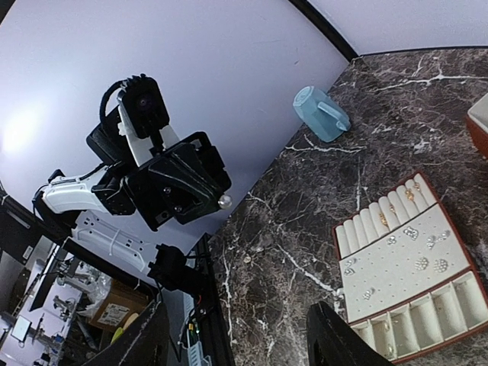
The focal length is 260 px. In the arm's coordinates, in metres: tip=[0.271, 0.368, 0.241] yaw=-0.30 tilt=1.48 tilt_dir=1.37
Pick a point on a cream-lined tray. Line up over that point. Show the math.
Cream-lined tray: at (396, 267)
Going straight down, the gripper lands at: (409, 364)
Gap right in the image ≈ 0.032 m (measured in the arm's xy plane; from this camera angle, the point appears left of the landing spot)
Gap up in the image ≈ 0.103 m
Image right, in the arm's axes = (cos(yaw), sin(yaw)) = (cos(-0.30), sin(-0.30)) = (0.955, -0.296)
Image up, in the arm's axes = (-sin(yaw), cos(yaw)) = (0.296, 0.955)
Move = gap right · image right + gap up · image up = 0.032 · (0.955, -0.296) + 0.103 · (0.296, 0.955) = (0.061, 0.089) m
Target = tip + move = (0.271, 0.368) + (0.061, 0.089) = (0.332, 0.457) m
Distance to move = √(0.061² + 0.089²) = 0.108 m
Lined up before the move (within 0.02 m)? 0.108 ≥ 0.02, so no
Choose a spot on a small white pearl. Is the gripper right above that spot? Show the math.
Small white pearl: at (225, 201)
Going straight down, the gripper lands at: (409, 364)
Gap right in the image ≈ -0.022 m
Gap up in the image ≈ 0.101 m
Image right, in the arm's axes = (cos(yaw), sin(yaw)) = (cos(-0.30), sin(-0.30)) = (0.955, -0.296)
Image up, in the arm's axes = (-sin(yaw), cos(yaw)) = (0.296, 0.955)
Move = gap right · image right + gap up · image up = -0.022 · (0.955, -0.296) + 0.101 · (0.296, 0.955) = (0.009, 0.103) m
Target = tip + move = (0.271, 0.368) + (0.009, 0.103) = (0.280, 0.471) m
Distance to move = √(0.009² + 0.103²) = 0.103 m
Lined up (within 0.02 m)? 0.103 ≥ 0.02, so no
